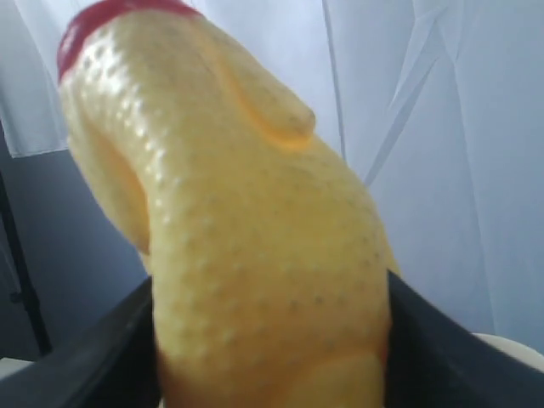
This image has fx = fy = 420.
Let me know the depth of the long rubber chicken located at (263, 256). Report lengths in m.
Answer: 0.084 m.
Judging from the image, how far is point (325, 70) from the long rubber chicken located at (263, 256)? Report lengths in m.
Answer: 0.435 m.
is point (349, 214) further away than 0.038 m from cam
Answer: Yes.
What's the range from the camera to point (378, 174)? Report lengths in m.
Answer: 0.506 m.
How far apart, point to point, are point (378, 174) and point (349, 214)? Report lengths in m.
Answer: 0.427 m.
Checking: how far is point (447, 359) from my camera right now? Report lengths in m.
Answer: 0.071 m.
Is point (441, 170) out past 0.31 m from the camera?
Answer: Yes.
